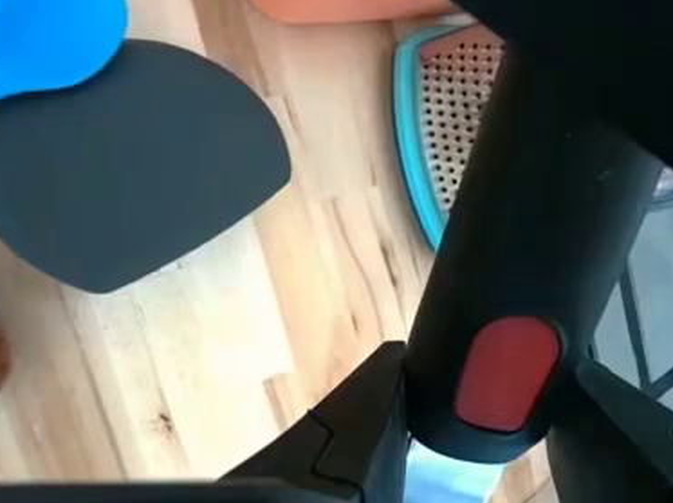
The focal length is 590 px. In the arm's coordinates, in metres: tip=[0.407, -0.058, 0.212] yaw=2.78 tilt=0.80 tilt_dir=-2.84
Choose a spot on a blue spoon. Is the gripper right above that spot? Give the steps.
Blue spoon: at (53, 29)
Where the gripper would land: (150, 341)
Offset right in the image ≈ -0.051 m
Offset up in the image ≈ 0.130 m
Image right, in the arm's axes = (cos(yaw), sin(yaw)) = (cos(2.78), sin(2.78)) = (-0.935, 0.354)
Image up, in the arm's axes = (-sin(yaw), cos(yaw)) = (-0.354, -0.935)
Move = offset right × image right + offset up × image up = -0.051 × (-0.935, 0.354) + 0.130 × (-0.354, -0.935) = (0.002, -0.140) m
Target = tip + move = (0.407, -0.058) + (0.002, -0.140) = (0.409, -0.198) m
Length of the move = √(0.002² + (-0.140)²) = 0.140 m
Lined up (within 0.02 m)? 0.140 ≥ 0.02, so no
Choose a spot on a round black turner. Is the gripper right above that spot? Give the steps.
Round black turner: at (121, 164)
Where the gripper would land: (150, 341)
Offset right in the image ≈ -0.022 m
Offset up in the image ≈ 0.076 m
Image right, in the arm's axes = (cos(yaw), sin(yaw)) = (cos(2.78), sin(2.78)) = (-0.935, 0.354)
Image up, in the arm's axes = (-sin(yaw), cos(yaw)) = (-0.354, -0.935)
Move = offset right × image right + offset up × image up = -0.022 × (-0.935, 0.354) + 0.076 × (-0.354, -0.935) = (-0.006, -0.079) m
Target = tip + move = (0.407, -0.058) + (-0.006, -0.079) = (0.401, -0.137) m
Length of the move = √((-0.006)² + (-0.079)²) = 0.079 m
Lined up (within 0.02 m)? 0.079 ≥ 0.02, so no
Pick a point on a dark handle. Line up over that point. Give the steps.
Dark handle: at (554, 195)
Where the gripper would land: (150, 341)
Offset right in the image ≈ -0.017 m, after correcting for the viewing angle (in raw pixels, the point is right of the landing spot)
Offset up in the image ≈ 0.023 m
Image right, in the arm's axes = (cos(yaw), sin(yaw)) = (cos(2.78), sin(2.78)) = (-0.935, 0.354)
Image up, in the arm's axes = (-sin(yaw), cos(yaw)) = (-0.354, -0.935)
Move = offset right × image right + offset up × image up = -0.017 × (-0.935, 0.354) + 0.023 × (-0.354, -0.935) = (0.008, -0.028) m
Target = tip + move = (0.407, -0.058) + (0.008, -0.028) = (0.415, -0.086) m
Length of the move = √(0.008² + (-0.028)²) = 0.029 m
Already lined up (within 0.02 m)? 0.029 ≥ 0.02, so no
